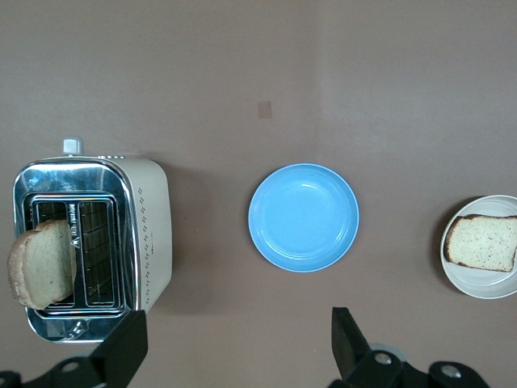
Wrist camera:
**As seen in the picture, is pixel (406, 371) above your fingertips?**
Nope

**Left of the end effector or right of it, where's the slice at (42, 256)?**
Left

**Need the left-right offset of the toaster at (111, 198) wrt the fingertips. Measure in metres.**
Left: 0.177 metres

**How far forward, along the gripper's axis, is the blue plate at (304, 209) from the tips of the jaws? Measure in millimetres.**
412 millimetres

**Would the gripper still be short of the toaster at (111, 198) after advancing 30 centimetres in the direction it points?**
Nope

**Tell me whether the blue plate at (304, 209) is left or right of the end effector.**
Right

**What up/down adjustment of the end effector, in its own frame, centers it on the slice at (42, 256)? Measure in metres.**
Down: 0.028 metres

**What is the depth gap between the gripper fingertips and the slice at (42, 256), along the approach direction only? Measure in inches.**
8.3 inches

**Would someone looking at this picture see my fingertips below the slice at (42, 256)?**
Yep

